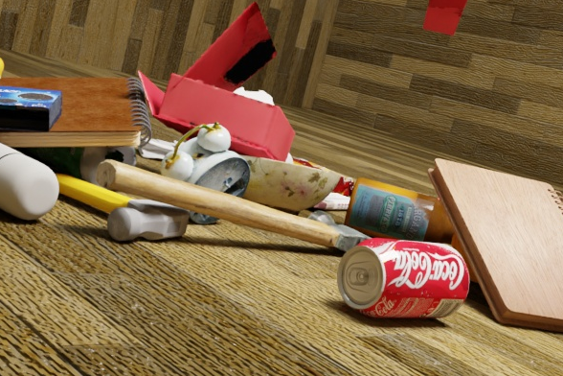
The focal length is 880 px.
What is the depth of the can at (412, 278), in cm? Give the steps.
Edges: (337, 275), (469, 282)
Actual size parallel to the image plane ≈ 11.0 cm
Size in pixels = √((469 − 337)² + (282 − 275)²) = 132 px
Distance from the camera = focal length × actual size ÷ size in pixels = 880 × 11.0 ÷ 132 = 73.3 cm
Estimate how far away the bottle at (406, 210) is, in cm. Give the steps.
Edges: (349, 202), (453, 228)
Actual size parallel to the image plane ≈ 13.0 cm
Size in pixels = √((453 − 349)² + (228 − 202)²) = 107 px
Distance from the camera = focal length × actual size ÷ size in pixels = 880 × 13.0 ÷ 107 = 106.9 cm
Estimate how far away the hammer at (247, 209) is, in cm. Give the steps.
Edges: (97, 171), (359, 242)
Actual size parallel to the image plane ≈ 26.1 cm
Size in pixels = √((359 − 97)² + (242 − 171)²) = 271 px
Distance from the camera = focal length × actual size ÷ size in pixels = 880 × 26.1 ÷ 271 = 84.8 cm
